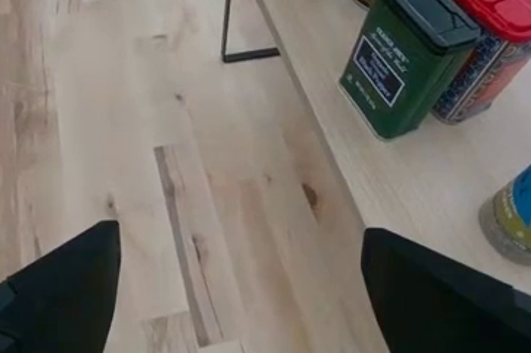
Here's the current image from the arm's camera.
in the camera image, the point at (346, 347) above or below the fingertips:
Below.
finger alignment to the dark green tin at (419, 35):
Right: 4.1 inches, up: 1.3 inches.
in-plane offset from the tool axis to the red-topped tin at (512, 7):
Right: 6.4 inches, up: 1.8 inches.
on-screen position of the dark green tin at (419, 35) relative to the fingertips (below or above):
Above.
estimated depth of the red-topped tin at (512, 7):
10.1 inches.
